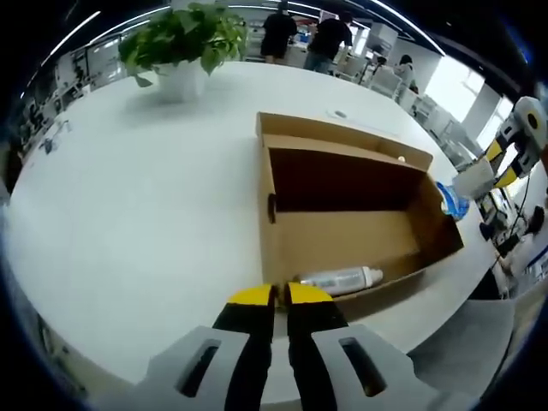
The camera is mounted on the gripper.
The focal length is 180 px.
the spot at (205, 96) distance from viewpoint (centimeters): 42.7
viewer distance to the spot at (235, 319) (centimeters): 7.1
measured distance the spot at (205, 96) to the spot at (330, 300) (centimeters): 55.7
the spot at (330, 300) depth (from camera) (centimeters): 8.5
the spot at (277, 264) to the spot at (235, 319) dist (centimeters): 4.9
